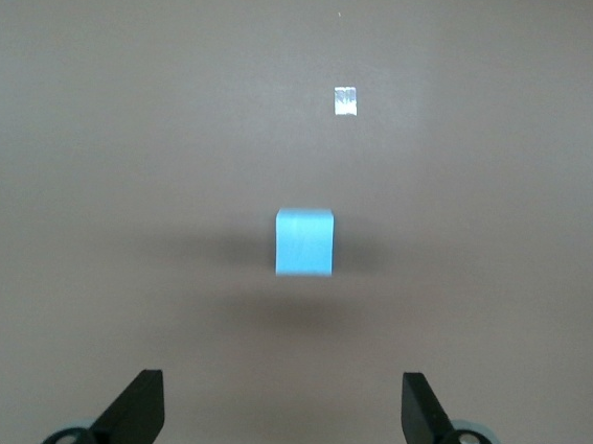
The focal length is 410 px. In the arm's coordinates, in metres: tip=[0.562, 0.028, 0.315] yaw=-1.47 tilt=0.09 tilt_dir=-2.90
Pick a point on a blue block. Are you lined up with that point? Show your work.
Blue block: pixel (304, 230)
Spot straight below the gripper: (296, 240)
Offset right in the image ≈ 0.009 m
Offset up in the image ≈ 0.011 m
Image right, in the arm's axes = (cos(yaw), sin(yaw)) = (cos(-1.47), sin(-1.47)) = (0.101, -0.995)
Image up, in the arm's axes = (-sin(yaw), cos(yaw)) = (0.995, 0.101)
Move = offset right × image right + offset up × image up = 0.009 × (0.101, -0.995) + 0.011 × (0.995, 0.101) = (0.012, -0.008) m
Target = tip + move = (0.562, 0.028) + (0.012, -0.008) = (0.574, 0.020) m
Distance to move = √(0.012² + (-0.008)²) = 0.014 m
Lined up (within 0.02 m)? 0.014 < 0.02, so yes
